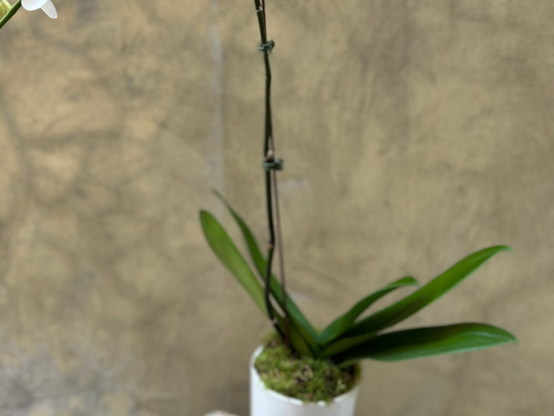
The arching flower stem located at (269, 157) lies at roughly 142.8 cm from the camera.
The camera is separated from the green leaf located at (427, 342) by 150.4 cm.
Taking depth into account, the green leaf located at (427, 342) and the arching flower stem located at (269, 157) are 31.3 cm apart.
